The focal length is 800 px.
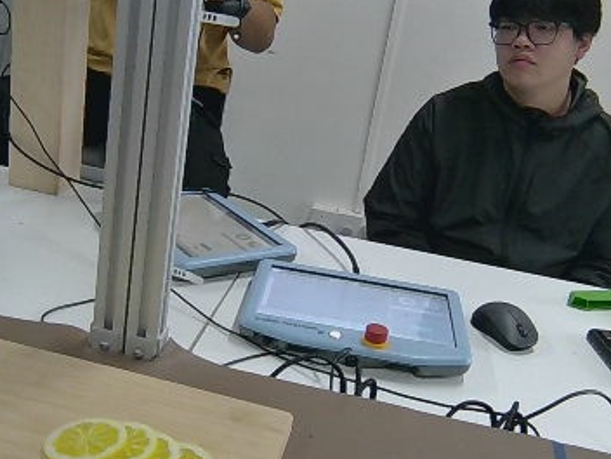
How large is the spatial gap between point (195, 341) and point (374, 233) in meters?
0.790

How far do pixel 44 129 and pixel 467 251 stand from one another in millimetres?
850

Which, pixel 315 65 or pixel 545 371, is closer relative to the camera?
pixel 545 371

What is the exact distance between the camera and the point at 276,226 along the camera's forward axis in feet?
4.588

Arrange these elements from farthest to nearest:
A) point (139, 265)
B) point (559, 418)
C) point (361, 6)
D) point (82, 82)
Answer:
1. point (361, 6)
2. point (82, 82)
3. point (559, 418)
4. point (139, 265)

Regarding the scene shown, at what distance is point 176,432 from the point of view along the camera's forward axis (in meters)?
0.621

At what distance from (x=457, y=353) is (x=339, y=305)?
0.177 m

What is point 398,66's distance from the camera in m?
2.537

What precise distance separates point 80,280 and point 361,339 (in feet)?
1.313

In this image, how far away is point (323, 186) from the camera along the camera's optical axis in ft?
8.862

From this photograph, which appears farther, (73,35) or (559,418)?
(73,35)

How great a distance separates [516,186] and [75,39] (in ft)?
2.873

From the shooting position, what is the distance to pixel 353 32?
8.256ft

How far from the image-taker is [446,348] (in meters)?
1.019

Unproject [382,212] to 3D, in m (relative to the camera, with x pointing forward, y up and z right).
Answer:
(1.717, 0.035, 0.165)

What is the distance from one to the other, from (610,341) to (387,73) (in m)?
1.543

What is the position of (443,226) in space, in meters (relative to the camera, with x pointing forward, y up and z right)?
(1.659, 0.005, 0.284)

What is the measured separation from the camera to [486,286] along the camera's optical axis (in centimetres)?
131.5

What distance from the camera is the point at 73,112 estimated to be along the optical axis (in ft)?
4.591

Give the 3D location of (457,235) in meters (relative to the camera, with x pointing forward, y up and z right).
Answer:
(1.646, -0.013, 0.310)

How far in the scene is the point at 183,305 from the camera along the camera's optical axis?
1085mm

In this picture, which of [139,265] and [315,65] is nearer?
[139,265]

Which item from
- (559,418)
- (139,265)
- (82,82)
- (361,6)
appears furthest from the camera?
(361,6)
